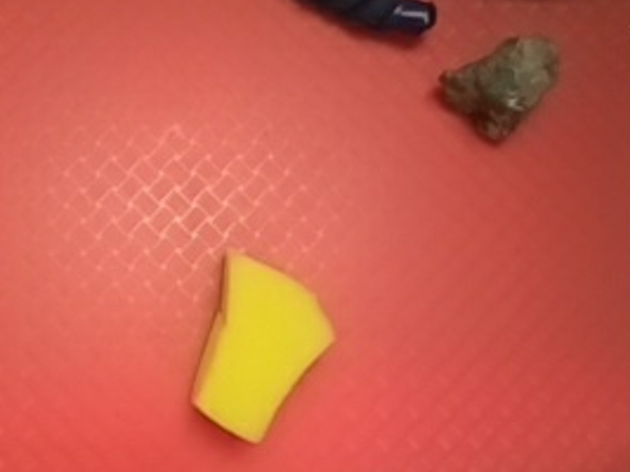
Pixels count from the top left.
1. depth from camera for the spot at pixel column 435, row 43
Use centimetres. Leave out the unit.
32.7
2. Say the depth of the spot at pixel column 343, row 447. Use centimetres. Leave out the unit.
28.8
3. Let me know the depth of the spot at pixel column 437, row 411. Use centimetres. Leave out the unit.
29.7
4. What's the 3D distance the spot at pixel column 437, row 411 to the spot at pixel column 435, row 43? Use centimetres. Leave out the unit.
14.3
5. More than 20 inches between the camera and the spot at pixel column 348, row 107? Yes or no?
No.
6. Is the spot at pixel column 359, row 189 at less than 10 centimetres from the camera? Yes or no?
No.
